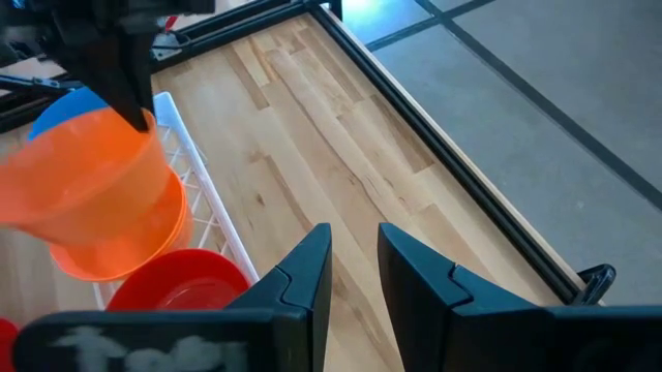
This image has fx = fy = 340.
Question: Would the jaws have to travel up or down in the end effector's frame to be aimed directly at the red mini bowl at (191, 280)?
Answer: To aim directly at the red mini bowl at (191, 280), the end effector must shift, in its own frame, down.

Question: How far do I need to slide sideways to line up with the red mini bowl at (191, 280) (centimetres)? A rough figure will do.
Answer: For the red mini bowl at (191, 280): 13 centimetres to the left.

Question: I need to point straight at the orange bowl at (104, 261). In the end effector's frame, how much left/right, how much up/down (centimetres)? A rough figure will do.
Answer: Aligning the claw with the orange bowl at (104, 261) in the end effector's frame takes 20 centimetres to the left and 10 centimetres down.

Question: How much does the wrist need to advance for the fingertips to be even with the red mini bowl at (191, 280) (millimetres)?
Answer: About 153 millimetres along the axis.

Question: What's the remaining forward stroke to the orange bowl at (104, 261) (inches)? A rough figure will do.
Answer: Around 6 inches forward.

